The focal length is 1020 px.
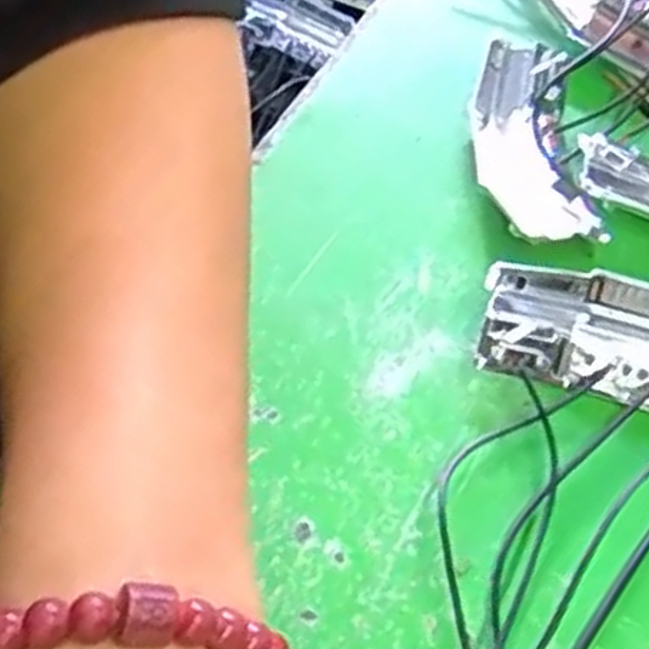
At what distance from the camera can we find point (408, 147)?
0.376 meters

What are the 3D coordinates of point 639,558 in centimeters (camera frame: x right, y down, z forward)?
(8.8, 6.5, 28.4)

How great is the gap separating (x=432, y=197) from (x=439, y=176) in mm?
10

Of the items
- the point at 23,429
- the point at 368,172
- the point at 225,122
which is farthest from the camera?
the point at 368,172

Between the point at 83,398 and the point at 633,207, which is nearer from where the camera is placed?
the point at 83,398

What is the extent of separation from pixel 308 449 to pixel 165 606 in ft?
0.425

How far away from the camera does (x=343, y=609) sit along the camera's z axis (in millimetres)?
278

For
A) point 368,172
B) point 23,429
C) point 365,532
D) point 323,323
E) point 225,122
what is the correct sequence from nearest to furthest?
point 23,429
point 225,122
point 365,532
point 323,323
point 368,172

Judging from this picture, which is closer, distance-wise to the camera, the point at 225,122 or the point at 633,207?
the point at 225,122

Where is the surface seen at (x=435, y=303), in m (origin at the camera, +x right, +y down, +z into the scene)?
(0.037, -0.007, 0.341)

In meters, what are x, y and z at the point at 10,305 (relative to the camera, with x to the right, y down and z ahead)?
(-0.065, -0.004, 0.217)

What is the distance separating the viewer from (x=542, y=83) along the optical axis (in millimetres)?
383

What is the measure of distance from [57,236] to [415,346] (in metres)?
0.139

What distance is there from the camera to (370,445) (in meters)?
0.307

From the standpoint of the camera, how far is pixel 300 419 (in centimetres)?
31.3

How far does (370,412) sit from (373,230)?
72 millimetres

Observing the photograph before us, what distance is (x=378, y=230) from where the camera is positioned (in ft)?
1.161

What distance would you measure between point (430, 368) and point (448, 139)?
9.9cm

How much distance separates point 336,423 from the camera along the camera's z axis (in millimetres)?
310

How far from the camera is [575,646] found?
27.1cm

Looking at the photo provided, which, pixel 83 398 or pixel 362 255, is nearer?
pixel 83 398

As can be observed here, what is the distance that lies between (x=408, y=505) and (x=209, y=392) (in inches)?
3.74

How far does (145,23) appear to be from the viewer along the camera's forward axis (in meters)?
0.251
